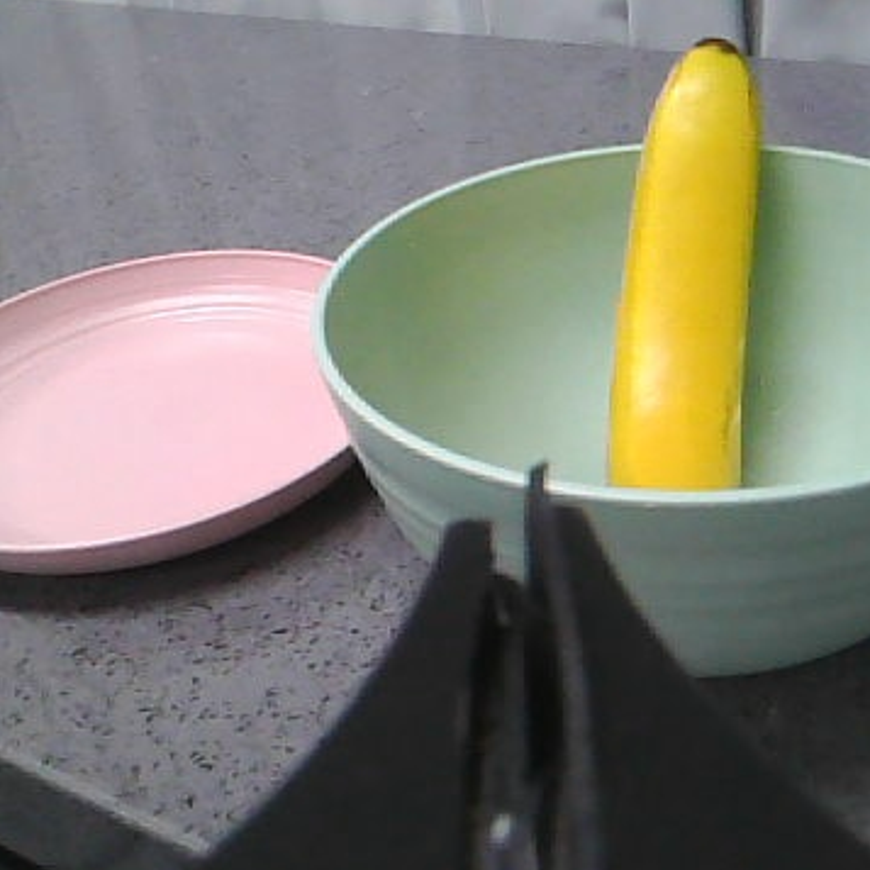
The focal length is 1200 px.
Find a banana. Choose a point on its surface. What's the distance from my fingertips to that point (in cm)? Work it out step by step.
Where the fingertips would meet: at (528, 608), depth ≈ 11.7 cm
Banana: at (676, 417), depth ≈ 34.8 cm
Forward = object depth − fingertip depth = 34.8 − 11.7 = 23.1 cm
Right of the fingertips ≈ 4.9 cm
Down from the fingertips ≈ 0.8 cm
Straight-line distance = √(forward² + right² + down²) = √(23.1² + 4.9² + 0.8²) = 23.6 cm
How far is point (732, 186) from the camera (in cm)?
37.4
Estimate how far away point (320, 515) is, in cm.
40.1
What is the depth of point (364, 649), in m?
0.34
